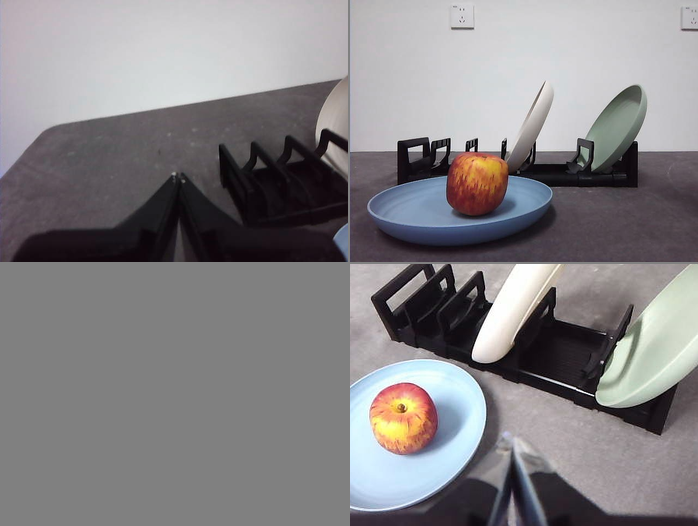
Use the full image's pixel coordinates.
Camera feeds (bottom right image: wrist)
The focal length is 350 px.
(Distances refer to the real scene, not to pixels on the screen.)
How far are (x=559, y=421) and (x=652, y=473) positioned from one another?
0.111 m

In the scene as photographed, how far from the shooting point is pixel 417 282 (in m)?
0.598

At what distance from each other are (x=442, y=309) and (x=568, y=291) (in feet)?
0.718

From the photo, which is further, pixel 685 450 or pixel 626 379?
pixel 626 379

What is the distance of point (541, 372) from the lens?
0.451 m

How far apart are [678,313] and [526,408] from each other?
0.205 m

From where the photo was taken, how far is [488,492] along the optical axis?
0.294ft

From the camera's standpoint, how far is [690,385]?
42.4cm

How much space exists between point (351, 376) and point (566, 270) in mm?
381

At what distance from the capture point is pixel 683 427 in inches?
15.39

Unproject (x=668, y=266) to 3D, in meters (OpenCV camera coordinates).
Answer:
(0.235, -0.208, 0.570)

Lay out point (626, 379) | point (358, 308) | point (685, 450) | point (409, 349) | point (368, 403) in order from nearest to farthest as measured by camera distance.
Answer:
point (685, 450) < point (626, 379) < point (368, 403) < point (409, 349) < point (358, 308)

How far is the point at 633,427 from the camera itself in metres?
0.397

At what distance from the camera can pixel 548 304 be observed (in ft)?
1.489

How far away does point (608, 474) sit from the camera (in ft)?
1.201

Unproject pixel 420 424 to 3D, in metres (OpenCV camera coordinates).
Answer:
(-0.106, 0.031, 0.358)

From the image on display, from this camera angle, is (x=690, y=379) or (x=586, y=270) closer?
(x=690, y=379)
